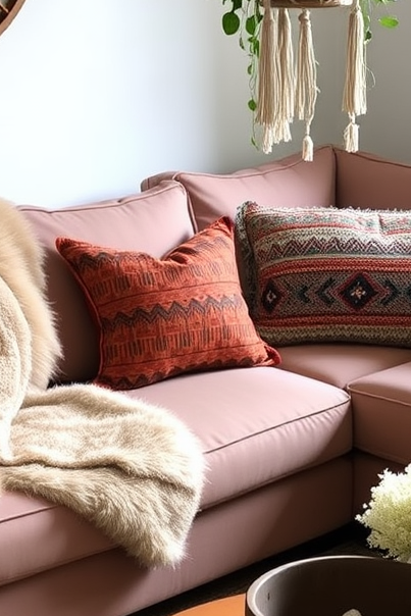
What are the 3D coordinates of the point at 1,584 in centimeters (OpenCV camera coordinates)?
(-40, 54, 253)

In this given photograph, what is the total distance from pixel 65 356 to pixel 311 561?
1.34 m

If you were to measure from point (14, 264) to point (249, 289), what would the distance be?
800 millimetres

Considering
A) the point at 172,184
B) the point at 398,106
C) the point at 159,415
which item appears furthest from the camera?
the point at 398,106

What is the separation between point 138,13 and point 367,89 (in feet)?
3.56

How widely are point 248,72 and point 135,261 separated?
972 millimetres

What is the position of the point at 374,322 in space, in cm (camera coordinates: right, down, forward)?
(46, 4, 351)

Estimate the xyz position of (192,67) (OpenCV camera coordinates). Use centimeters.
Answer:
(-4, -77, 421)

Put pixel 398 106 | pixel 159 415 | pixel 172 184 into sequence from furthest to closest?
pixel 398 106 → pixel 172 184 → pixel 159 415

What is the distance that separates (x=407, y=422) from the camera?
10.0 ft

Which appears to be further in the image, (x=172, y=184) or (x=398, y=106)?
(x=398, y=106)

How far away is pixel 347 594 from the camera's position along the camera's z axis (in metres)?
2.04

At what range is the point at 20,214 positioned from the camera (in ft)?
10.7

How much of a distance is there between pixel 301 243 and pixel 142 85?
0.86 meters

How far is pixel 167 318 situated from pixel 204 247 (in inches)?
11.2

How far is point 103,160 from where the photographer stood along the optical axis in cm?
400

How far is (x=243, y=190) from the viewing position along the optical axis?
3775mm

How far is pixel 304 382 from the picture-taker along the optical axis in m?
3.21

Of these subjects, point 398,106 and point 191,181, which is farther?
point 398,106

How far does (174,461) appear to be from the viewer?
106 inches

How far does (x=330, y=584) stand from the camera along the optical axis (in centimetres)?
204

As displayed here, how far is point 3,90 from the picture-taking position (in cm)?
369

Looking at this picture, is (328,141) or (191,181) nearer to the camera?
(191,181)
